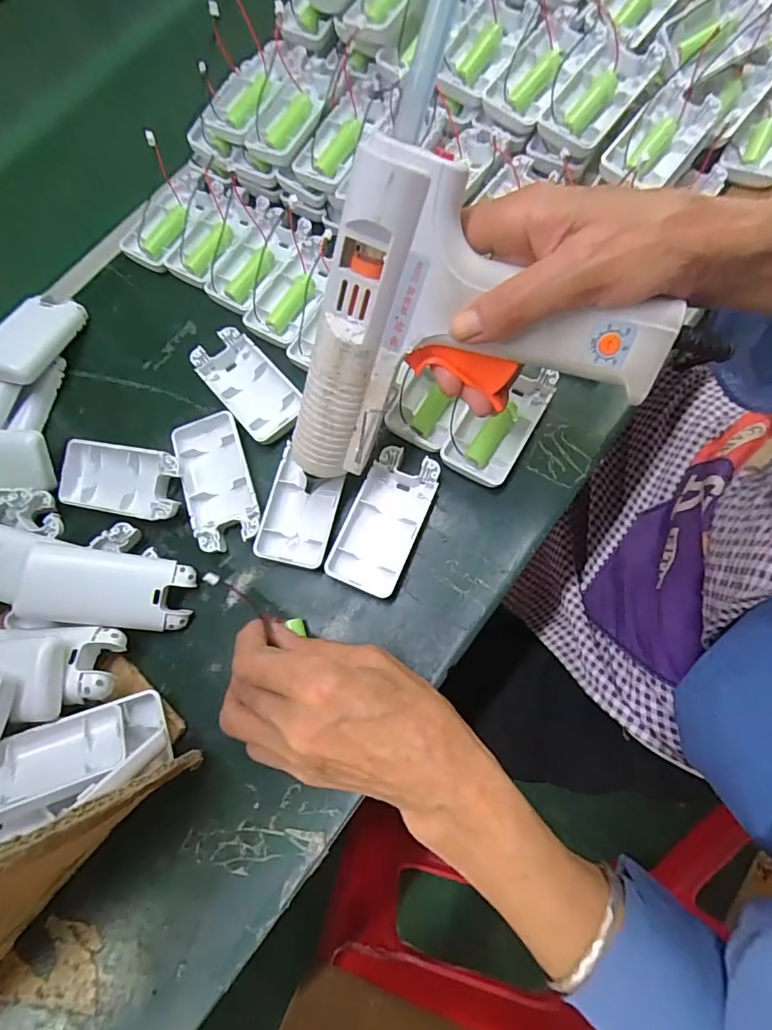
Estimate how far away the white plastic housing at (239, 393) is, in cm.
35.9
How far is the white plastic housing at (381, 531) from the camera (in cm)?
31.9
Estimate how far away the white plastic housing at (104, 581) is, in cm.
30.4
